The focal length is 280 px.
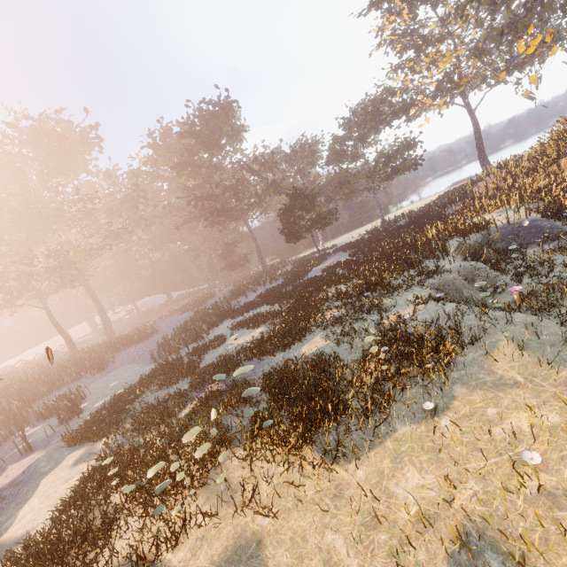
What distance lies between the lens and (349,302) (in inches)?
563

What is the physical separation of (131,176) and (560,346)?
2640 inches

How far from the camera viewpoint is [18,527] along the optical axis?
827 centimetres

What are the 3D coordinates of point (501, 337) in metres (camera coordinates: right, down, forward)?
(5.41, 1.35, 7.03)

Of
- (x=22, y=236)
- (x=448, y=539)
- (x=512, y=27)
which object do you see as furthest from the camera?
(x=22, y=236)

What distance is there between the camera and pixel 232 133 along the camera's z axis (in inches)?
1665

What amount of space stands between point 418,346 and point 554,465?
3466 mm

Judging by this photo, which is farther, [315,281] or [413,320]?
[315,281]

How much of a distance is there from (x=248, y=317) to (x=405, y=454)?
17259 mm

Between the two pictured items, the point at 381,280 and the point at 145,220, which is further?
the point at 145,220

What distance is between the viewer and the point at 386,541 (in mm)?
4211

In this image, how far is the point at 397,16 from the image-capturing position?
36.6 metres

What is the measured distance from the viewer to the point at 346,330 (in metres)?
11.3

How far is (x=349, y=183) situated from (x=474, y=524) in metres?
43.5

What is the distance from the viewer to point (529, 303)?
9484mm

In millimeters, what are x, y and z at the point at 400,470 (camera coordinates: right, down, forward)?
(2076, 3338, 5051)

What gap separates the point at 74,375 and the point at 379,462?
1193 inches

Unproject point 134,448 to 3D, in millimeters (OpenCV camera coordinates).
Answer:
(-5068, 5610, 9625)

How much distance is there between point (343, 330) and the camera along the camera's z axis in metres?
11.3

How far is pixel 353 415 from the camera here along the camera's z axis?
22.3 ft

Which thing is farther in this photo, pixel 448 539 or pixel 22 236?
pixel 22 236

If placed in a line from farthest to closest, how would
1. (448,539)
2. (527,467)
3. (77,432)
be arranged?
(77,432)
(527,467)
(448,539)

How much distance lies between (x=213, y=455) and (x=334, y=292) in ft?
40.4
